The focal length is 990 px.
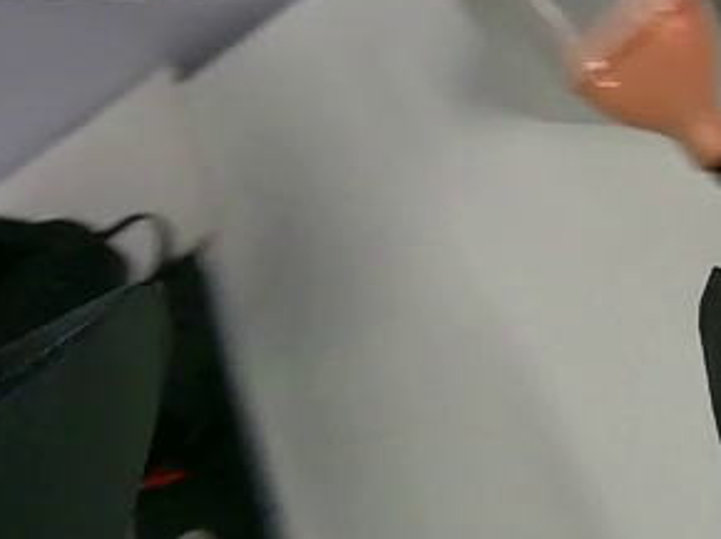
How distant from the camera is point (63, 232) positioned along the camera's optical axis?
1.470ft

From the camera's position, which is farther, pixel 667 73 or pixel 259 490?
pixel 259 490

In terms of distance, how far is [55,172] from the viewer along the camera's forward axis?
0.72 m

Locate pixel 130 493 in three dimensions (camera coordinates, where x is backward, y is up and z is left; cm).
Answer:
(-13.9, -3.0, 3.1)

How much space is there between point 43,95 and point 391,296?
13.38 inches

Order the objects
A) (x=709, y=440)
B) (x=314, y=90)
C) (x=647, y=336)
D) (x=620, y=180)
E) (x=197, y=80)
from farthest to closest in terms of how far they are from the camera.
(x=197, y=80) > (x=314, y=90) > (x=620, y=180) > (x=647, y=336) > (x=709, y=440)

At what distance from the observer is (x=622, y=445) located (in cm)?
39.6

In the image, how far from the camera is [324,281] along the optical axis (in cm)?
53.2

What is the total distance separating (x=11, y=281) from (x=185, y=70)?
12.78 inches

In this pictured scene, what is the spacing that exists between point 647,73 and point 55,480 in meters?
0.09

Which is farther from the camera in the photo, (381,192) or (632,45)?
(381,192)

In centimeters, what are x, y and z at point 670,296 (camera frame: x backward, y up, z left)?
(-41.5, -1.2, -13.3)

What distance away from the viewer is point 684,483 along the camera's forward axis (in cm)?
37.5

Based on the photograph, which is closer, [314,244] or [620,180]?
[620,180]

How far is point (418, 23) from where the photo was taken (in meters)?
0.59

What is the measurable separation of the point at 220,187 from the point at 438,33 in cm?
16.6

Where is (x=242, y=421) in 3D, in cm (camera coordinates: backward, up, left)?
(-51.5, -7.5, 5.8)

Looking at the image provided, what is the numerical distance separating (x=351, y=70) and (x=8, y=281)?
10.26 inches

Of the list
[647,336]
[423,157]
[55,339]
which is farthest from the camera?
[423,157]

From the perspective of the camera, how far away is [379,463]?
1.501 feet

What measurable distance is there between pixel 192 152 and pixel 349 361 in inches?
8.75

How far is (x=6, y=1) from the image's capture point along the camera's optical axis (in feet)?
2.13

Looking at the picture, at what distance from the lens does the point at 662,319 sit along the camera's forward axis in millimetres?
412
